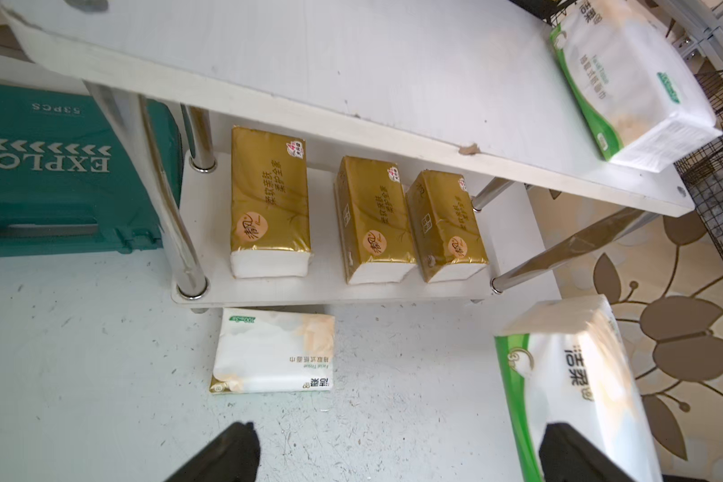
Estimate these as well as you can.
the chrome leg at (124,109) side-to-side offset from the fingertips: left by 12 cm
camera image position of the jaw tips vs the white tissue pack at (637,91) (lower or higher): lower
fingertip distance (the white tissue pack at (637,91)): 28 cm
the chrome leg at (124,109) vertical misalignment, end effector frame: up by 9 cm
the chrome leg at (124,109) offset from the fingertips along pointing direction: 8 cm
